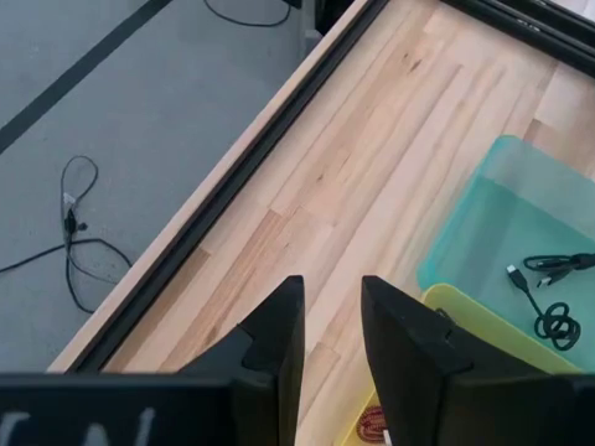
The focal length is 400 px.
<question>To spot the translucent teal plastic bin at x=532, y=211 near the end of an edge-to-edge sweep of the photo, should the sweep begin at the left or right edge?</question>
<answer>left</answer>
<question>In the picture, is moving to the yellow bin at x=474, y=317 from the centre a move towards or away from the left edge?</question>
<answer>away from</answer>
